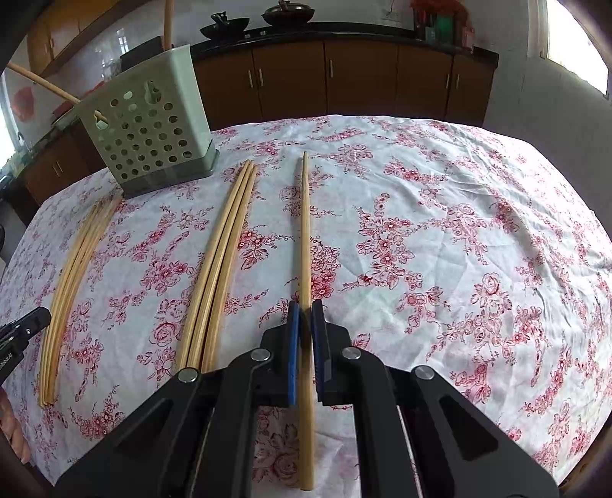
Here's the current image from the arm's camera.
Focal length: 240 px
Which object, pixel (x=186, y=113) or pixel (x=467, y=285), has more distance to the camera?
pixel (x=186, y=113)
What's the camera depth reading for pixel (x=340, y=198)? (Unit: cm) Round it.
19
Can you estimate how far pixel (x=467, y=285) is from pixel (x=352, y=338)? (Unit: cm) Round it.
9
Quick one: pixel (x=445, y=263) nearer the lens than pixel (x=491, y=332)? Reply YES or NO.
NO
